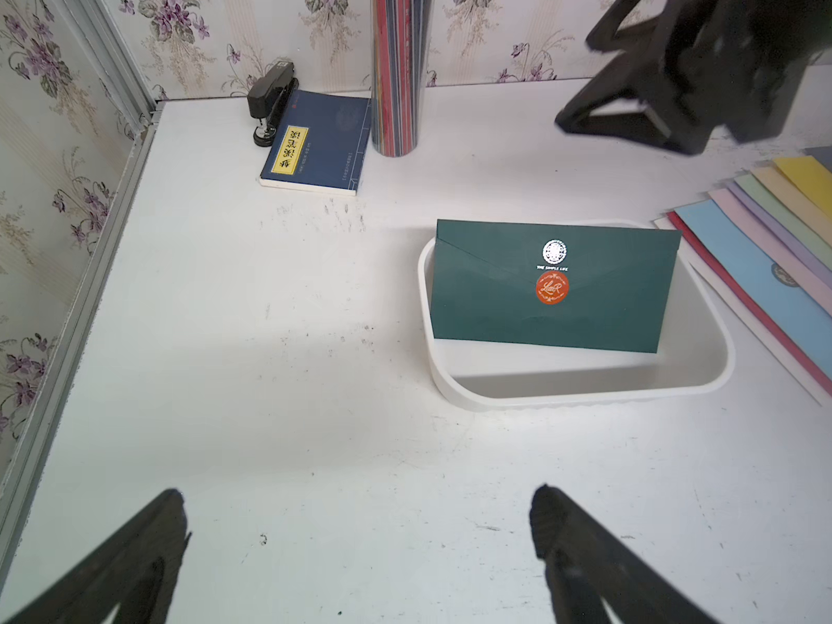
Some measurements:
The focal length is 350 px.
true width of the green envelope at pixel <529, 282> - 10.3 cm.
the yellow label at pixel <290, 150> vs the green envelope at pixel <529, 282> nearer camera - The green envelope.
length (the green envelope at pixel <529, 282>) - 20.6 cm.
